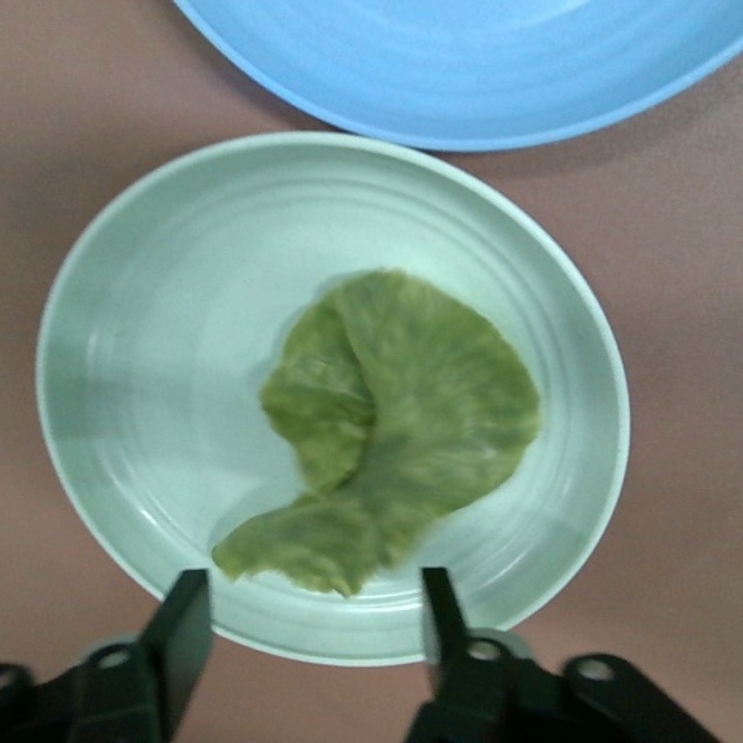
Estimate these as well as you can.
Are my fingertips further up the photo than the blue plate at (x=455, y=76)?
No
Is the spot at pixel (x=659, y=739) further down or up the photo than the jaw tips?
Down
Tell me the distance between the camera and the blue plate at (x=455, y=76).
About 170 millimeters
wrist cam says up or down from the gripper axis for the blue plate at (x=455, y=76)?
Up
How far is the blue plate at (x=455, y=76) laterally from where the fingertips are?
40 millimeters to the right
